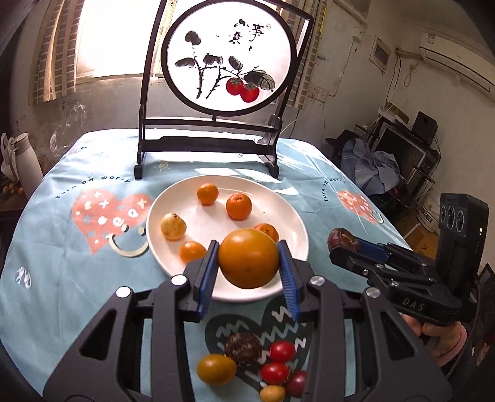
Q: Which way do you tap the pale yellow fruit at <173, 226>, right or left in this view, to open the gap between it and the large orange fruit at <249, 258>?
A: left
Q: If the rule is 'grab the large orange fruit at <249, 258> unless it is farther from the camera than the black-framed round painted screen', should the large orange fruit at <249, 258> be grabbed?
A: yes
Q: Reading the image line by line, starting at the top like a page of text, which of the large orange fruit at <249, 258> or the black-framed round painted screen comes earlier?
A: the black-framed round painted screen
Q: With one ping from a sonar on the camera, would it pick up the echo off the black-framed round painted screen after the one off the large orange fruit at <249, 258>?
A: yes
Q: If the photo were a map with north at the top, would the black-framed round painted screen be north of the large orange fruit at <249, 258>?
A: yes
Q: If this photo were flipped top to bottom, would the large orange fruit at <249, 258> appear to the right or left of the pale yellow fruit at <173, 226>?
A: right
